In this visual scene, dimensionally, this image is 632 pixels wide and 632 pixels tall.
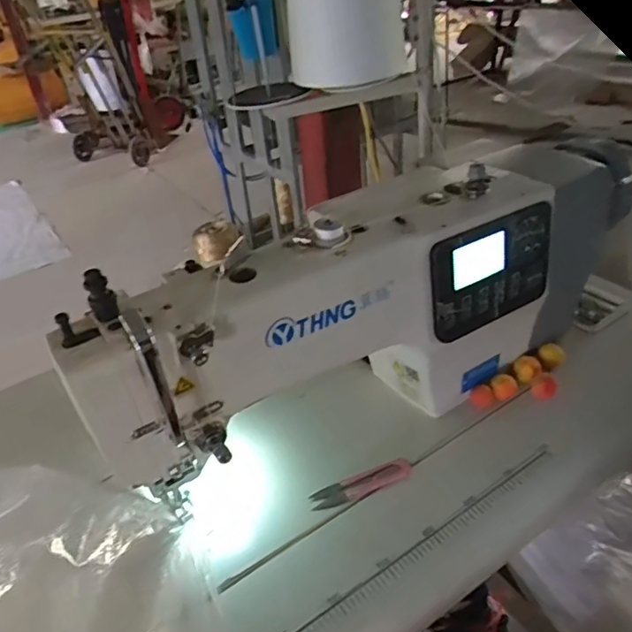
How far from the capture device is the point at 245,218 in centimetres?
220.2

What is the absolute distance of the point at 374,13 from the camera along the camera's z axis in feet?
2.37

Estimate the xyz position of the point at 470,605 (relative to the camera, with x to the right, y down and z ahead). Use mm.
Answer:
(166, 311, 597)

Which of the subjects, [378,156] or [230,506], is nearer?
[230,506]

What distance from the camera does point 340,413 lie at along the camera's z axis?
0.66m

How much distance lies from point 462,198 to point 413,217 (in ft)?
0.18

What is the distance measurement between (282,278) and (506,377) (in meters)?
0.28

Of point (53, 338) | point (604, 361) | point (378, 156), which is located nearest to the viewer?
point (53, 338)

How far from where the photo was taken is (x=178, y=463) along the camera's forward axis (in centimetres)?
45.1

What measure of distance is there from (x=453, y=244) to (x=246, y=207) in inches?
69.85

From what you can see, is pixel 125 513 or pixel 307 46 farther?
pixel 307 46

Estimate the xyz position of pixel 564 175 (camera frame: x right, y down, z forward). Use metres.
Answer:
(0.292, -0.165, 0.656)

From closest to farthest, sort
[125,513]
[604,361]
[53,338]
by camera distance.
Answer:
[53,338] < [125,513] < [604,361]

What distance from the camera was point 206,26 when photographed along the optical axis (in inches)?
73.50

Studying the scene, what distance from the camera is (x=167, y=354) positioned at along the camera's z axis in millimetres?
394

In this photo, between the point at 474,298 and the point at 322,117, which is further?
the point at 322,117

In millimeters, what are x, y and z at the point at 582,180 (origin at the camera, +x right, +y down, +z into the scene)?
(298, -151, 625)

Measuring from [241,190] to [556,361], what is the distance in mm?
1670

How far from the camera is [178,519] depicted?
51.5 cm

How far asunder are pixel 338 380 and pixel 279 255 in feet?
0.78

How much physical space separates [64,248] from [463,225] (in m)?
2.33

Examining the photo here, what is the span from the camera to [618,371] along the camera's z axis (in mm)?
673

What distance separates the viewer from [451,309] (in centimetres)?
50.1
